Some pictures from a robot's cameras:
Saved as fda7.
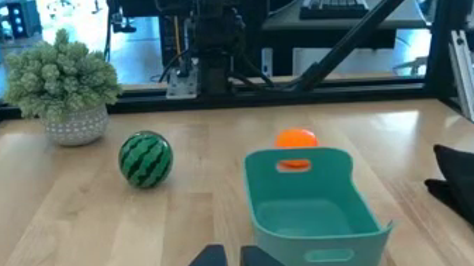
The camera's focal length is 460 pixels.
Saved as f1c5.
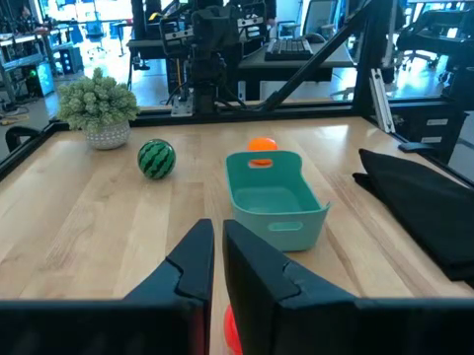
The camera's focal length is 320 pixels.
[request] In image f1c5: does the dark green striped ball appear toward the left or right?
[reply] Left.
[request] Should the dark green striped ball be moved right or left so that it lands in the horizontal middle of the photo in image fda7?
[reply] Right.
